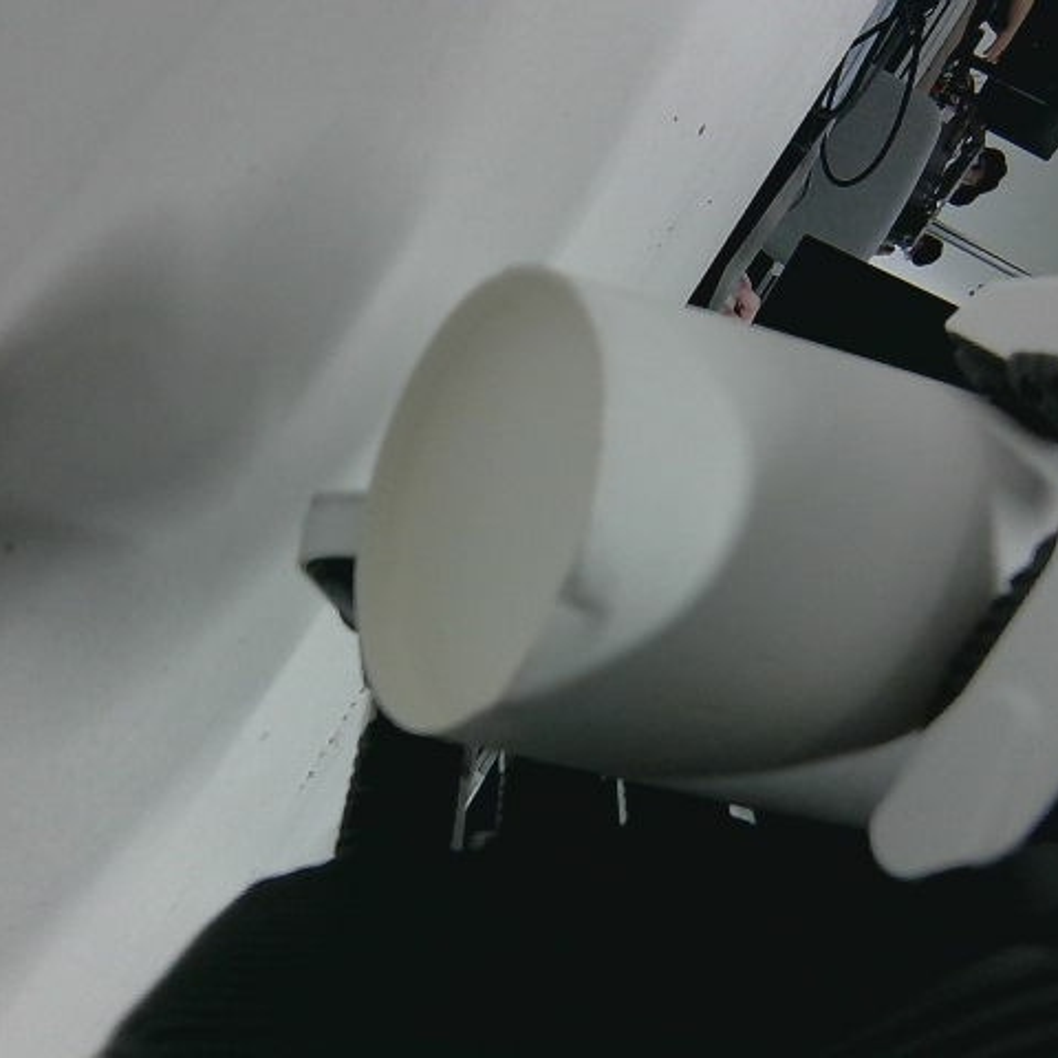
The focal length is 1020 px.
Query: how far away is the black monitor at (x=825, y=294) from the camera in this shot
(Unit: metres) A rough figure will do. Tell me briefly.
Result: Close to 0.69 m.
